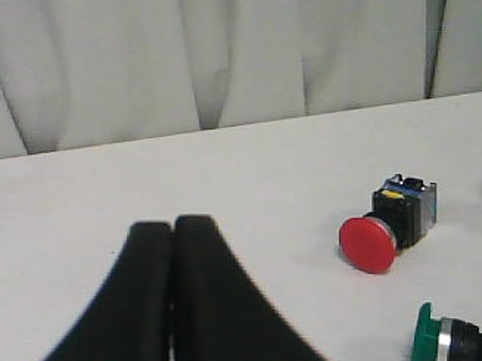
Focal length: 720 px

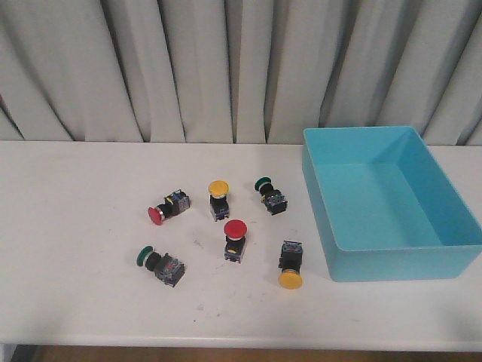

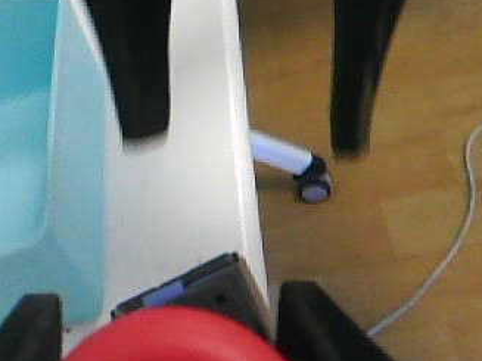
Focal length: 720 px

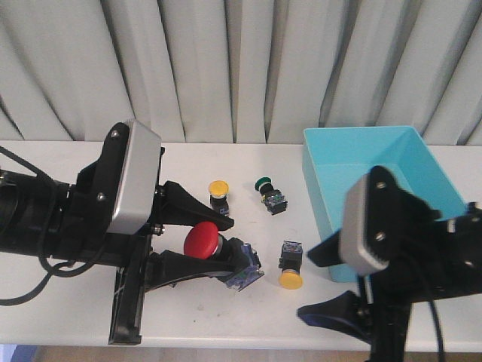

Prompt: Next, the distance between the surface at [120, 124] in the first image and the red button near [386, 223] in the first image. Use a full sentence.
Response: Between the surface at [120, 124] in the first image and the red button near [386, 223] in the first image, the distance is 27.8 centimetres.

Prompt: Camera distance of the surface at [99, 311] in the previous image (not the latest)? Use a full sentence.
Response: Looking through the camera, the surface at [99, 311] in the previous image (not the latest) is about 42.7 centimetres away.

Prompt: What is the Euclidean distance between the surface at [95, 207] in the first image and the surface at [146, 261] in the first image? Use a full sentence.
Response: The estimated distance from the surface at [146, 261] in the first image to the surface at [95, 207] in the first image is 46.5 centimetres.

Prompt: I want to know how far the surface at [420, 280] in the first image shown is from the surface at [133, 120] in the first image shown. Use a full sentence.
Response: The estimated distance from the surface at [133, 120] in the first image shown to the surface at [420, 280] in the first image shown is 29.9 centimetres.

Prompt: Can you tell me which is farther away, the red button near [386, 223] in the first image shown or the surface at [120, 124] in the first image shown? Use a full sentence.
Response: For the red button near [386, 223] in the first image shown versus the surface at [120, 124] in the first image shown, the deeper object is the surface at [120, 124] in the first image shown.

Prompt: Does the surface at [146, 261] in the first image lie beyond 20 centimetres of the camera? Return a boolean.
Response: False

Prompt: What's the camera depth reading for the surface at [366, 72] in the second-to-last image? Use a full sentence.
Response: The surface at [366, 72] in the second-to-last image lies at roughly 20.7 centimetres from the camera.

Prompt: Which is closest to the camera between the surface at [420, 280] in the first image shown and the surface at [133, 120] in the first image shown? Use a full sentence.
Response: For the surface at [420, 280] in the first image shown versus the surface at [133, 120] in the first image shown, closer to the camera is the surface at [420, 280] in the first image shown.

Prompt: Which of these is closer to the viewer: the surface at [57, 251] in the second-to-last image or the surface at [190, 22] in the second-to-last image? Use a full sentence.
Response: Of the surface at [190, 22] in the second-to-last image and the surface at [57, 251] in the second-to-last image, the one nearer the lens is the surface at [57, 251] in the second-to-last image.

